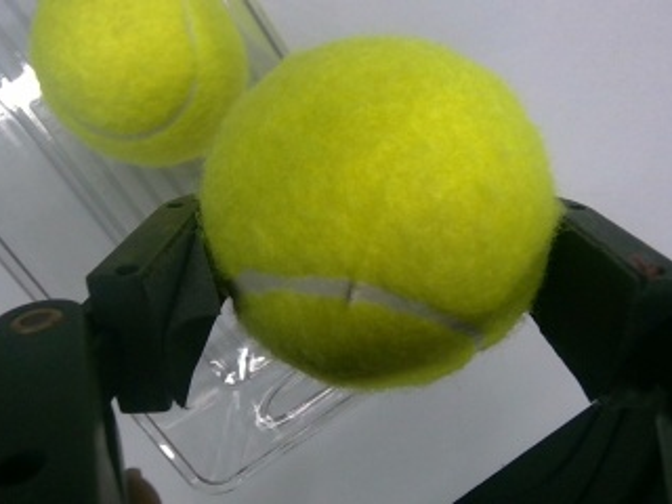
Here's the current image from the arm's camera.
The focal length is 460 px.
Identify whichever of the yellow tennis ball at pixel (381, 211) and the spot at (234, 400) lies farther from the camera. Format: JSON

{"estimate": "spot at (234, 400)"}

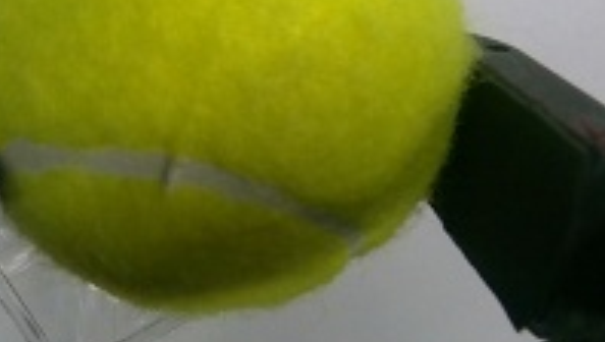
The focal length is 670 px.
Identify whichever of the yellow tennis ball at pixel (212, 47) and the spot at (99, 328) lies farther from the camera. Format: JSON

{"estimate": "spot at (99, 328)"}

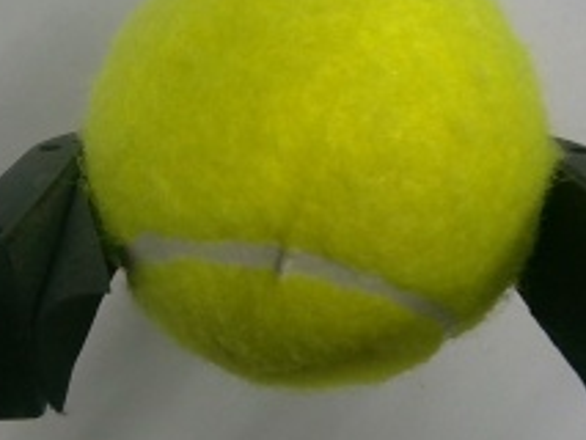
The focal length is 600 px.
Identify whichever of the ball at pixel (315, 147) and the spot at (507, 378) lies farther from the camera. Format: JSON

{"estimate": "spot at (507, 378)"}

